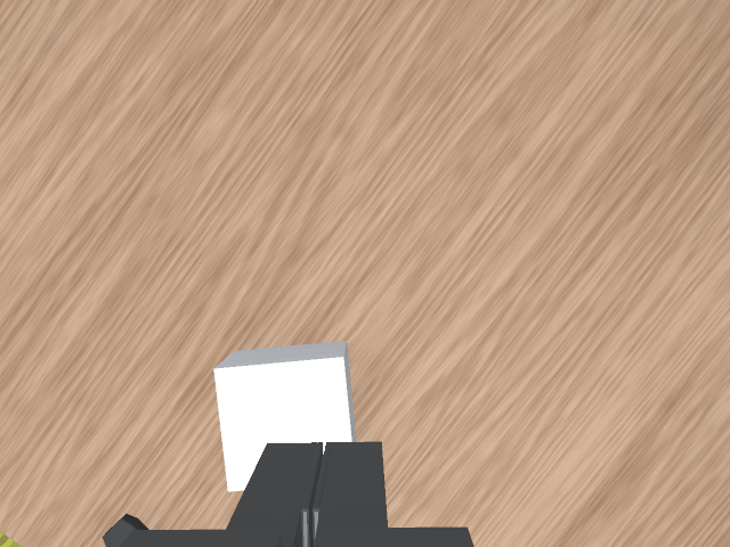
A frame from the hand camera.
<question>Estimate depth: the block near (282, 401). Give it in m.</question>
<answer>Roughly 0.223 meters from the viewpoint.</answer>
<question>Under 0.1 meters from the camera, the spot at (269, 279)?</question>
<answer>No</answer>
<question>How far is the USB stick near (122, 530) from where the picture was taken? Give it in m.</question>
<answer>Around 0.257 meters.</answer>
<question>What distance separates the spot at (108, 368) from the camera? Give it in m.</question>
<answer>I'd say 0.259 meters.</answer>
<question>What's the as-the-crow-flies distance from the spot at (108, 368) to the block near (282, 401)? Give it in m.</question>
<answer>It's about 0.101 meters.</answer>
